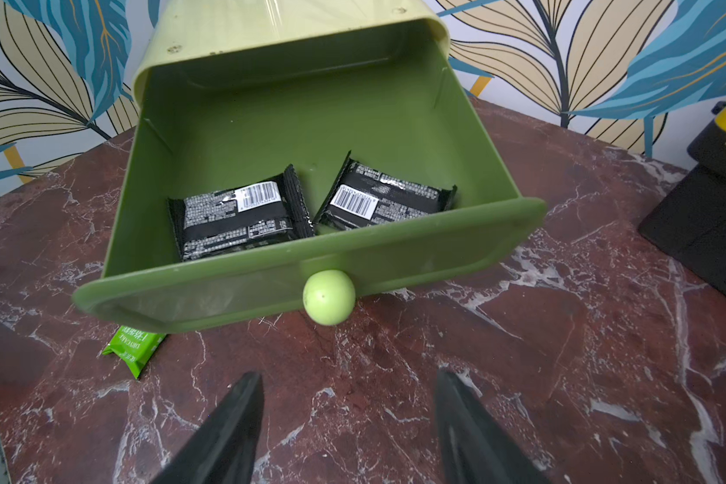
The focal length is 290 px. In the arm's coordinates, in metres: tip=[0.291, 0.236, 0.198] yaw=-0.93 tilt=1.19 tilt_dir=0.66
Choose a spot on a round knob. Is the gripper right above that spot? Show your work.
Round knob: at (328, 296)
Going straight down, the gripper lands at: (361, 452)
Offset right in the image ~ -0.008 m
Offset up in the image ~ 0.034 m
Image right, in the arm's axes = (cos(yaw), sin(yaw)) = (cos(-0.93), sin(-0.93)) = (0.598, -0.802)
Image up, in the arm's axes = (-sin(yaw), cos(yaw)) = (0.802, 0.598)
Move = offset right * image right + offset up * image up = -0.008 * (0.598, -0.802) + 0.034 * (0.802, 0.598) = (0.022, 0.027) m
New position = tip + move = (0.291, 0.236) + (0.022, 0.027) = (0.313, 0.263) m
Length of the move = sqrt(0.022**2 + 0.027**2) = 0.035 m
Lined up (within 0.02 m)? 0.035 >= 0.02, so no
